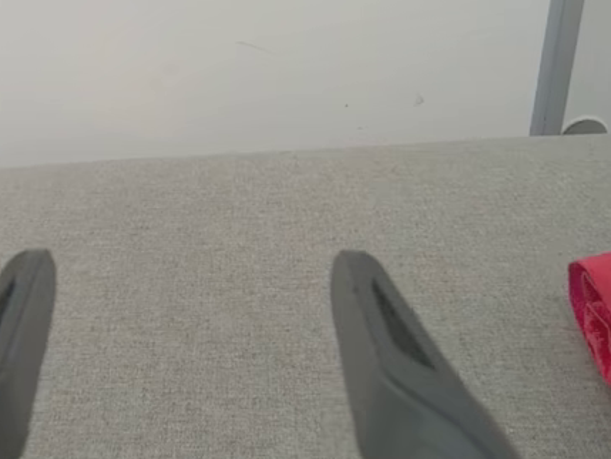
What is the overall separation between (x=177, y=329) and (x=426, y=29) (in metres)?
0.411

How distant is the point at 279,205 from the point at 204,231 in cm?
4.8

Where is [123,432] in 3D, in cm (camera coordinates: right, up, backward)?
(-6.8, -7.6, -26.7)

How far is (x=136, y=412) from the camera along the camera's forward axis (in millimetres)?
274

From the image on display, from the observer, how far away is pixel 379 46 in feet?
2.043

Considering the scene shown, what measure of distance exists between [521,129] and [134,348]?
48.9 cm

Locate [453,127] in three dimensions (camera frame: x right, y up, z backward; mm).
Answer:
(134, 94, -673)

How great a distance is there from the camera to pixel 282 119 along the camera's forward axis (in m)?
0.654

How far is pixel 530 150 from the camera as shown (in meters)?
0.455

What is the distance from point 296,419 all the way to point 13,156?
0.482m

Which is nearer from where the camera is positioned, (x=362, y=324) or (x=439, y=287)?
(x=362, y=324)

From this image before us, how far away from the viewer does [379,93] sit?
64.9 cm

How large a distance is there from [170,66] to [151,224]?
0.908ft

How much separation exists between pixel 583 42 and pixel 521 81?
5.9cm

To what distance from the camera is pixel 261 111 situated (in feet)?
2.123

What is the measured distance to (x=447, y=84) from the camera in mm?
651

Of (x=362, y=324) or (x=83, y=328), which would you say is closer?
(x=362, y=324)

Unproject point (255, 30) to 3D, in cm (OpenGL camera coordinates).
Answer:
(-4.2, 17.2, -60.2)

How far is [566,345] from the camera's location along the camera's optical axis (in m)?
0.312

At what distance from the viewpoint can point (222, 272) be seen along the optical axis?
1.121 feet
